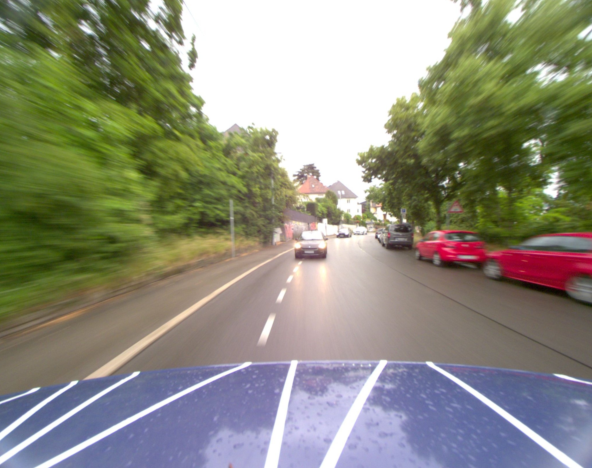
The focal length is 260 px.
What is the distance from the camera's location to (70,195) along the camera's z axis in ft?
15.2

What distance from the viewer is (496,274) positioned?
7614 millimetres

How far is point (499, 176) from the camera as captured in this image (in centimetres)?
1099

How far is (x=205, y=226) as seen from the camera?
16657 mm

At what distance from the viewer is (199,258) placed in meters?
10.7

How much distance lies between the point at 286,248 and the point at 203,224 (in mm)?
6754

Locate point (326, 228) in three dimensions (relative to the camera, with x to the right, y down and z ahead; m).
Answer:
(5.66, -1.03, 49.05)

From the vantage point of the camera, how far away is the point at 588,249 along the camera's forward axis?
204 inches

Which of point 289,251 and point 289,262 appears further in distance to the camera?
point 289,251

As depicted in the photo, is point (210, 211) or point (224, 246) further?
point (210, 211)

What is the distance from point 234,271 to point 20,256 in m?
6.41

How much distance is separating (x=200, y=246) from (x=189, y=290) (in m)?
2.96

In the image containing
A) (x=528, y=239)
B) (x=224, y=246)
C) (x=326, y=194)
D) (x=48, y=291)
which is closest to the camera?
(x=48, y=291)

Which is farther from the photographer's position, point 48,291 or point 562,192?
point 562,192

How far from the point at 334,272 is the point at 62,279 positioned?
793 centimetres

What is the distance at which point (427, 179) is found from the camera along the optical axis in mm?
16562

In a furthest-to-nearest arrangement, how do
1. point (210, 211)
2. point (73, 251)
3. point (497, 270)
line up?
point (210, 211), point (497, 270), point (73, 251)

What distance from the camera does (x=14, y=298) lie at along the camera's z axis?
14.1ft

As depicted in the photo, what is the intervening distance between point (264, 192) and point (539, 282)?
15.8 metres

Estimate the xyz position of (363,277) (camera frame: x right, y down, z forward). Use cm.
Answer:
(229, 149, 905)

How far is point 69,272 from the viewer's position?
212 inches

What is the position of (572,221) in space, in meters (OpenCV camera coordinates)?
(22.65, -1.02, 21.70)

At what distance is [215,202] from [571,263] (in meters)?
13.5
